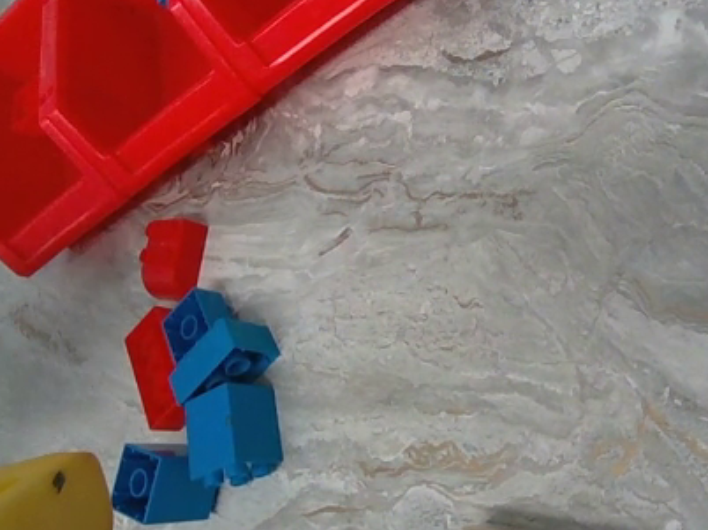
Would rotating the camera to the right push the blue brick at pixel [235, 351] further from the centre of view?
Yes
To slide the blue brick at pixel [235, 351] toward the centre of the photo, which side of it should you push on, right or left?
Left
